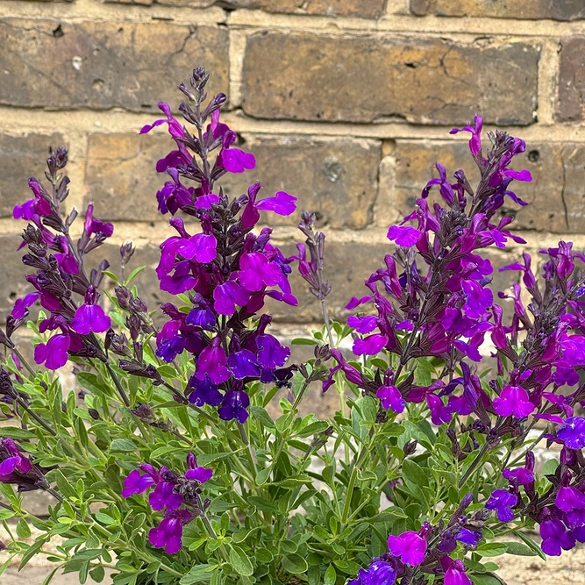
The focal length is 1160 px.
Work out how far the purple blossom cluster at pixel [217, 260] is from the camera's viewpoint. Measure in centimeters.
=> 56.3 centimeters.
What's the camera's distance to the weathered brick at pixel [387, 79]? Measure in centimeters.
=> 92.1 centimeters.
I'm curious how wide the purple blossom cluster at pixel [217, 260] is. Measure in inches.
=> 2.6 inches.
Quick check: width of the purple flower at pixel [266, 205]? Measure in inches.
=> 0.6 inches.
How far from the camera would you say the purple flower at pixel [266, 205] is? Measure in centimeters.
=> 57.0 centimeters.
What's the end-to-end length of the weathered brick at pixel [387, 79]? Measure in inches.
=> 9.0 inches.
